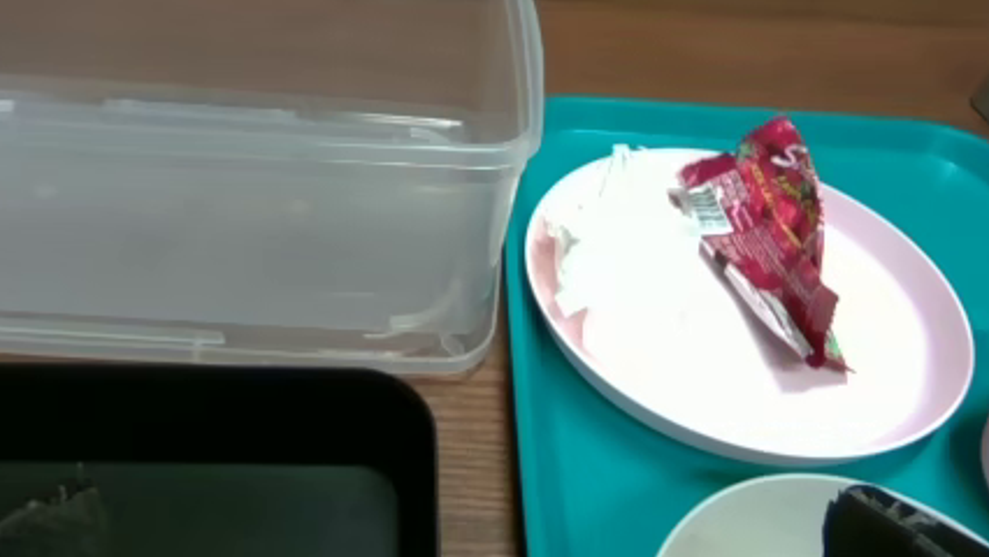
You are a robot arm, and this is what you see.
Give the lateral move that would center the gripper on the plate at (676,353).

The sideways correction needed to align the end effector with the plate at (676,353) is 8.5 cm right.

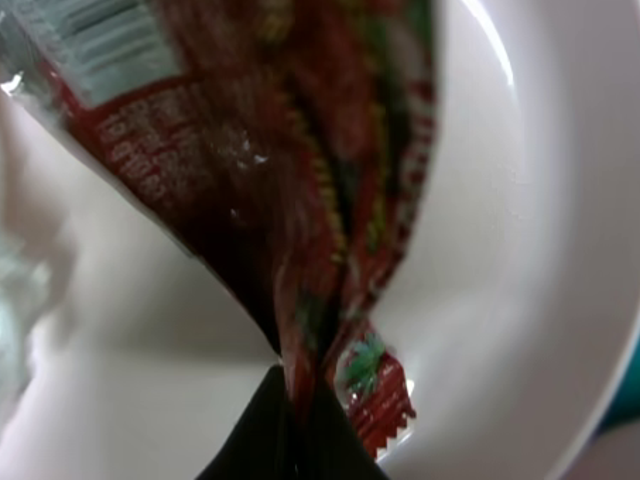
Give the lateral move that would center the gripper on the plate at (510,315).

The sideways correction needed to align the end effector with the plate at (510,315) is 5.0 cm right.

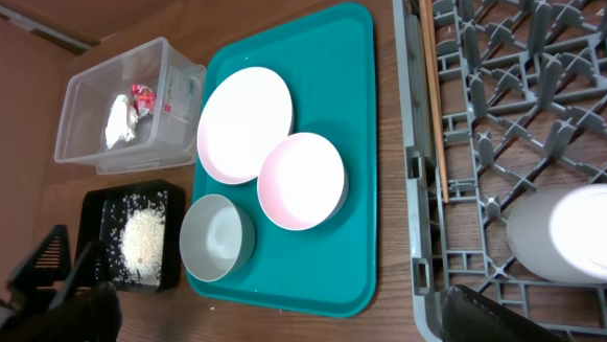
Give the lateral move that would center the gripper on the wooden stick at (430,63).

The sideways correction needed to align the end effector with the wooden stick at (430,63) is 16.5 cm right.

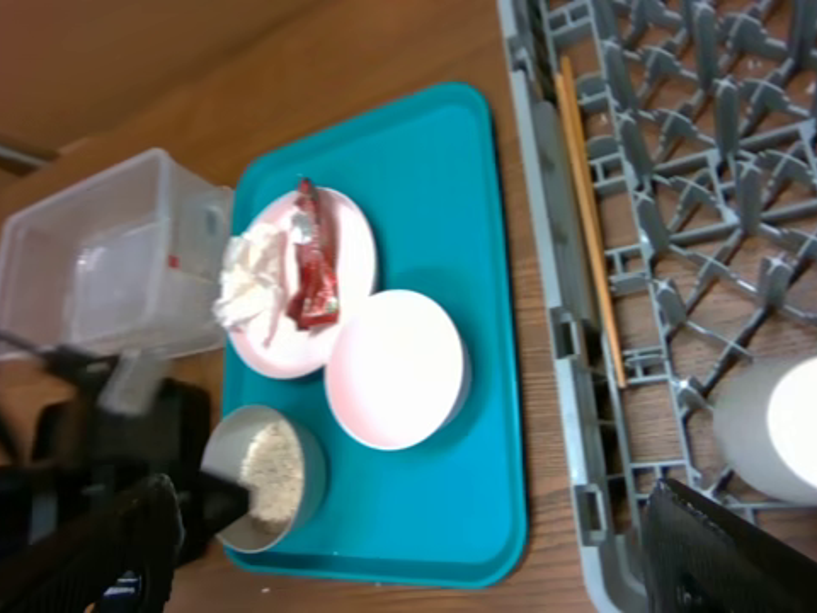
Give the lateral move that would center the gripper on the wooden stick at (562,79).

The sideways correction needed to align the end effector with the wooden stick at (562,79) is 11.6 cm right.

